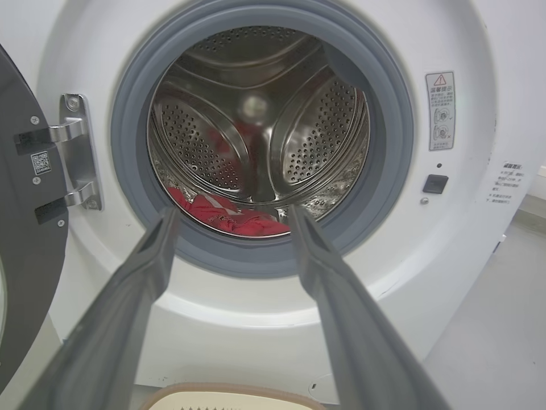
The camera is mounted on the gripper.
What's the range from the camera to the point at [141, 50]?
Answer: 26.2 cm.
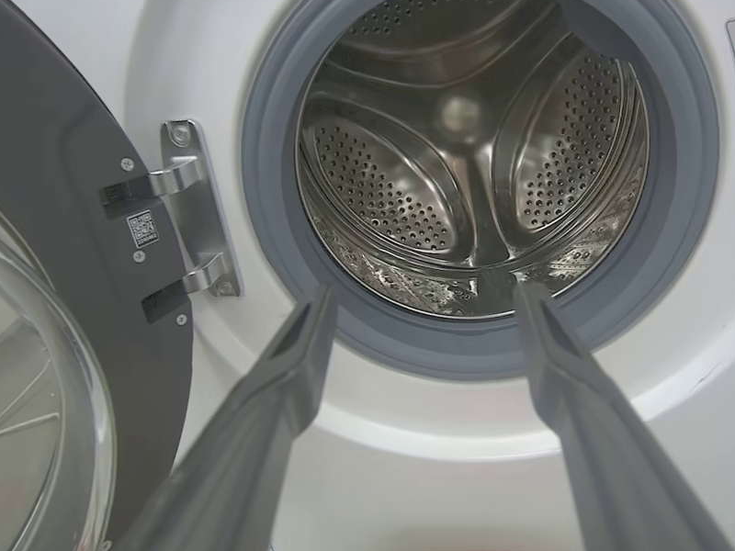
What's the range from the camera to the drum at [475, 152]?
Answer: 68.1 cm.
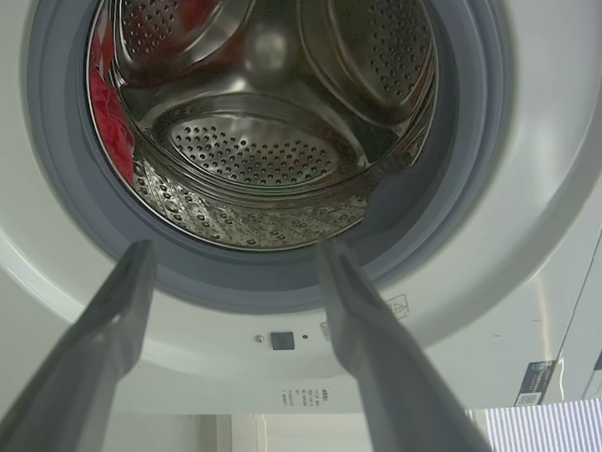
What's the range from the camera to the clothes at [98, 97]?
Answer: 38.7 cm.
